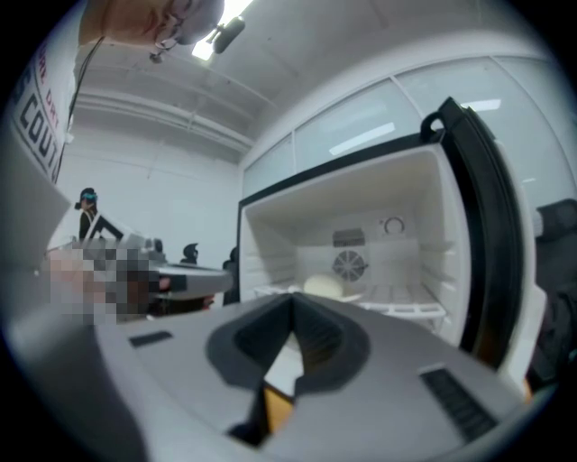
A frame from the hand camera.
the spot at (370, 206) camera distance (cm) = 26.8
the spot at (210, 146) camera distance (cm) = 180.9
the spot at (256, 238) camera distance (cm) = 31.9
